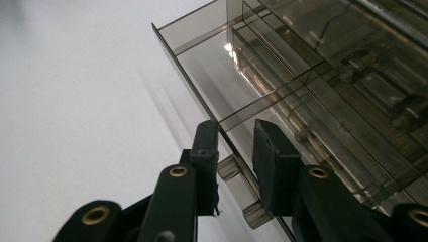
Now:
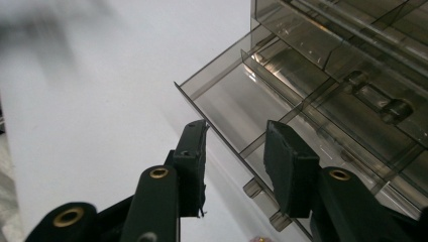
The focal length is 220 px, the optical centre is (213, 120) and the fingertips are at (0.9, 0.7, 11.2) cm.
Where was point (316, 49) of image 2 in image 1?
[308, 19]
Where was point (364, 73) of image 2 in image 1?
[372, 54]
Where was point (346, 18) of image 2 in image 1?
out of view
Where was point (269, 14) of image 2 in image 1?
out of view
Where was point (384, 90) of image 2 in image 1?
[398, 80]
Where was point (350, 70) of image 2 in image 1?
[352, 49]
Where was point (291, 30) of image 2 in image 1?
out of view
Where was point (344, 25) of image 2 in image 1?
out of view
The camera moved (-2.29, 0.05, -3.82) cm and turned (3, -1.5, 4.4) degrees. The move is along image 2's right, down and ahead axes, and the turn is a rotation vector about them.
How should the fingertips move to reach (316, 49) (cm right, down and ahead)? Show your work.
Match in image 1: (308, 19)
Lens distortion: small
With the camera's turn undone = (308, 19) rotated by (-3, 1.5, -4.4) degrees = (305, 25)
Shift in y = 25 - 49 = -24 px
Pixels from centre = 25 - 120 = -95 px
Depth = (focal length * move down - pixels from centre * move ahead) / shift = (220 * 0.05 - (-95) * (-3.82)) / (-24) = (11 - 362.9) / (-24) = -351.9 / (-24) = 14.7 cm
Right of the camera = (x - centre x) * depth / focal length = (316 - 213) * 14.7 / 220 = 6.9 cm
Down from the camera = (y - centre y) * depth / focal length = (49 - 120) * 14.7 / 220 = -4.7 cm
Offset = (right, down, depth) - fingertips = (6.9, -4.7, 14.7) - (0.9, 0.7, 11.2) = (6.0, -5.4, 3.5) cm
Between the fingers? no
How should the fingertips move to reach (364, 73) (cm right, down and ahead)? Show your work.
Match in image 1: (372, 54)
Lens distortion: small
With the camera's turn undone = (372, 54) rotated by (-3, 1.5, -4.4) degrees = (373, 53)
Shift in y = 53 - 73 = -20 px
Pixels from centre = 53 - 120 = -67 px
Depth = (focal length * move down - pixels from centre * move ahead) / shift = (220 * 0.05 - (-67) * (-3.82)) / (-20) = (11 - 255.94) / (-20) = -244.94 / (-20) = 12.2 cm
Right of the camera: about 8.5 cm
Down from the camera: about -2.7 cm
Offset = (right, down, depth) - fingertips = (8.5, -2.7, 12.2) - (0.9, 0.7, 11.2) = (7.6, -3.4, 1.0) cm
Between the fingers? no
